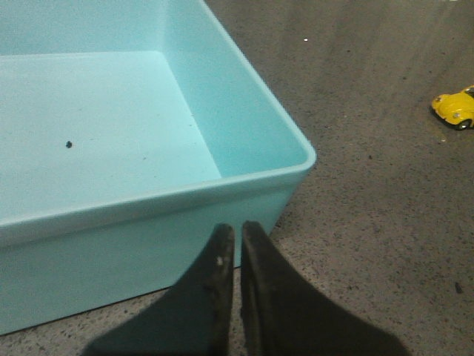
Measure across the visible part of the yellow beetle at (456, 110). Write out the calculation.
True span ~ 4.2 cm
Edge pixels: (452, 94), (461, 129)
Apparent span = sqrt((461 - 452)**2 + (129 - 94)**2) = 36 px
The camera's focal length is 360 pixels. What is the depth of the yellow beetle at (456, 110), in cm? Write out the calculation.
Distance = focal length * true span / apparent span = 360 * 4.2 / 36 = 42.0 cm
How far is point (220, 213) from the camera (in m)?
0.181
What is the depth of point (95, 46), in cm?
39.0
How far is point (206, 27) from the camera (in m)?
0.290
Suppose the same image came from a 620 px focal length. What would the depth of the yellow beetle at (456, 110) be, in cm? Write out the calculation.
Distance = focal length * true span / apparent span = 620 * 4.2 / 36 = 72.3 cm
